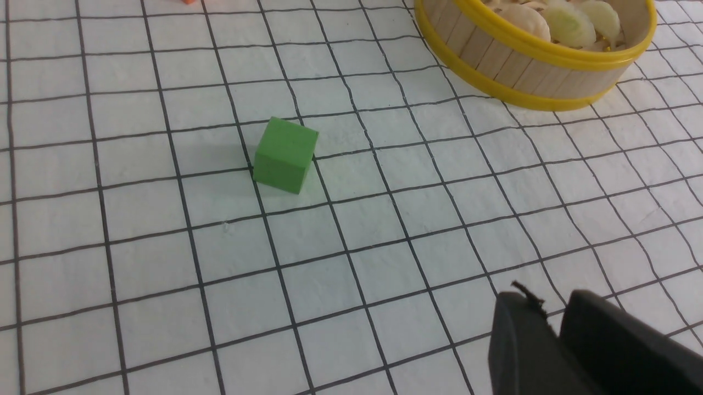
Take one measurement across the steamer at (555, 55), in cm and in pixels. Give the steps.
Real size ≈ 17.7 cm
Opposite edges: (438, 55), (641, 55)
Apparent size = 641 − 438 = 203 px
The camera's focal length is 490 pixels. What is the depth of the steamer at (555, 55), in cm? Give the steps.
Distance from the camera = focal length × real size ÷ apparent size = 490 × 17.7 ÷ 203 = 42.7 cm
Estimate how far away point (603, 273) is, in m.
0.40
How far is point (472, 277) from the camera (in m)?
0.36
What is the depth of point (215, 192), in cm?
35.1
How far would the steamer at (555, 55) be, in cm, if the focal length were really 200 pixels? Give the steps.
Distance from the camera = focal length × real size ÷ apparent size = 200 × 17.7 ÷ 203 = 17.4 cm
